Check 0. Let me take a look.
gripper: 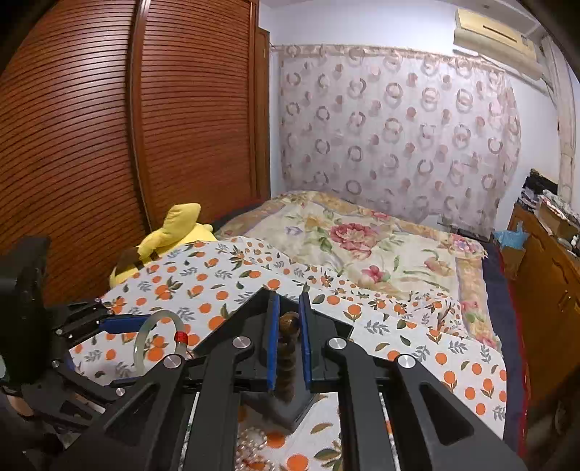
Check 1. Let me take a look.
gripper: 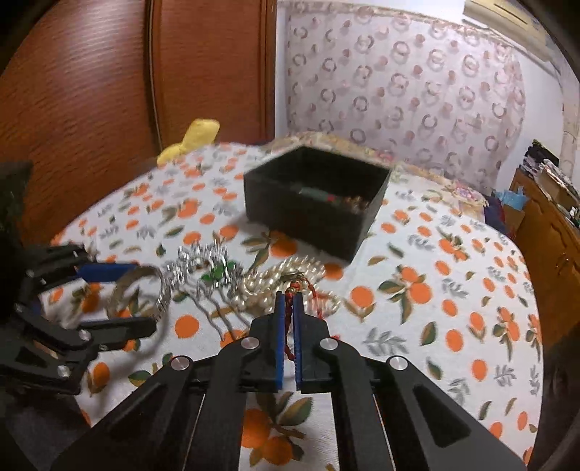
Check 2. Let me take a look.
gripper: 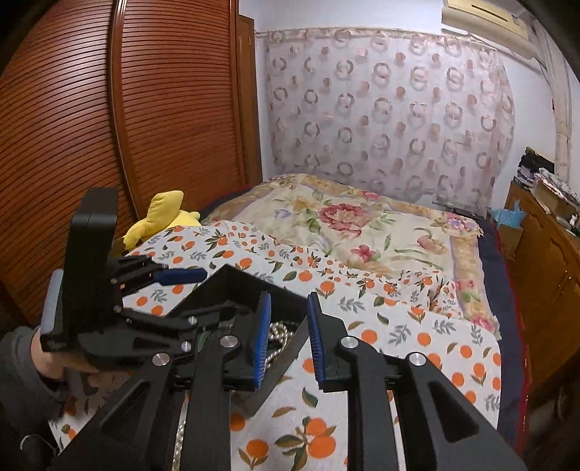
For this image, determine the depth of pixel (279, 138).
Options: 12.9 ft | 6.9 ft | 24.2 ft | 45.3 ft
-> 6.9 ft
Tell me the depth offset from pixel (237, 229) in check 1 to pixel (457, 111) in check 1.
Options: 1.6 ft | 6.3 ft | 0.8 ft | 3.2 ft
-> 3.2 ft
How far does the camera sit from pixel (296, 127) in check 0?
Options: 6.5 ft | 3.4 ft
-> 6.5 ft
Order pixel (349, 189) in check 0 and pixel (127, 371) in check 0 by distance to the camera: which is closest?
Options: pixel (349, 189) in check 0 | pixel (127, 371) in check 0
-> pixel (127, 371) in check 0
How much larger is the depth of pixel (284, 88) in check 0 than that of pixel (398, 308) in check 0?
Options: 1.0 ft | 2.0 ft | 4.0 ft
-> 4.0 ft
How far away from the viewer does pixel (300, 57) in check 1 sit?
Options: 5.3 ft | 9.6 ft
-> 5.3 ft
